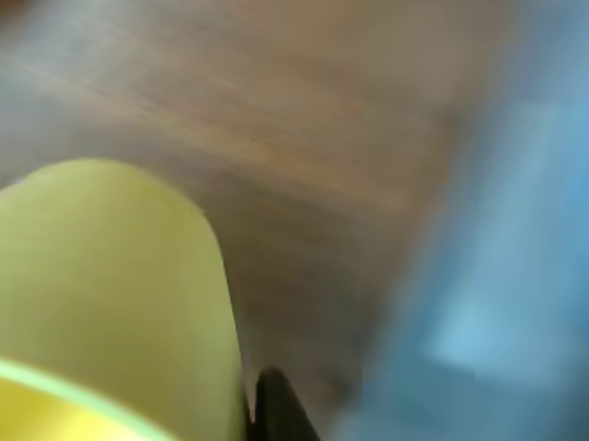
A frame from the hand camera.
Query: Which is further off, point [584, 436] or point [505, 86]?
(A) point [505, 86]
(B) point [584, 436]
Result: (B)
Query: What is the depth value of point [173, 181]?
(A) 60 mm
(B) 243 mm
(C) 95 mm
(D) 152 mm
Result: (B)
Query: Roughly how far is point [36, 280] from point [505, 86] in the actual scene?
(A) 386 mm
(B) 223 mm
(C) 668 mm
Result: (B)
Query: What's the 3D distance point [584, 436] to point [173, 181]?
(A) 128 mm
(B) 233 mm
Result: (B)
